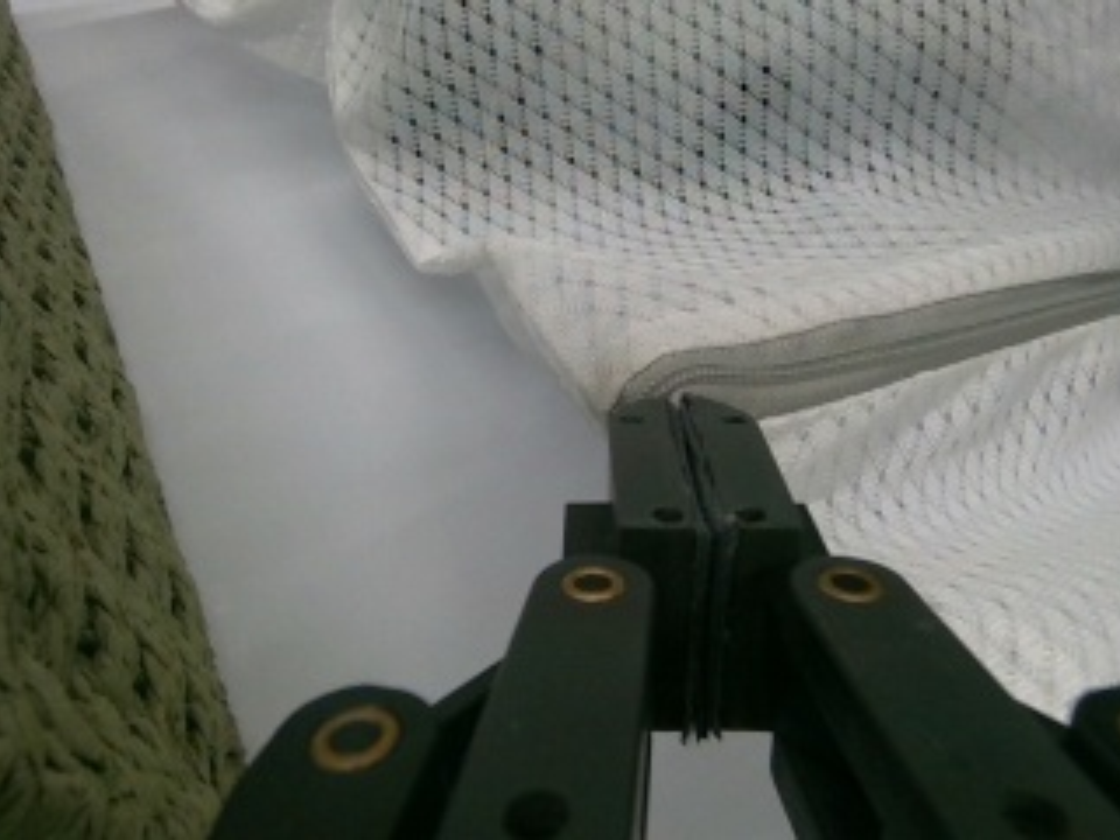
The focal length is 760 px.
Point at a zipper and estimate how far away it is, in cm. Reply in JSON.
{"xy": [796, 372], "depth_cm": 15.8}
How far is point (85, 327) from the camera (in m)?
0.170
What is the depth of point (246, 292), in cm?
21.3
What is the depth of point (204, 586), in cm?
15.5
